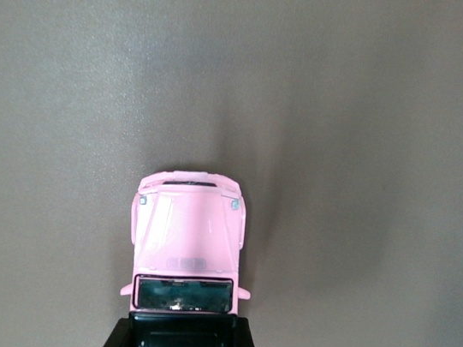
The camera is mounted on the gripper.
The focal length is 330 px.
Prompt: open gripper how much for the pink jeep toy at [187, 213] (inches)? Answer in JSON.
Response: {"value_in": 1.9}

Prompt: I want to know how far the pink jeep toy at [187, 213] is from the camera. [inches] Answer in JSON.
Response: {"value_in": 5.5}

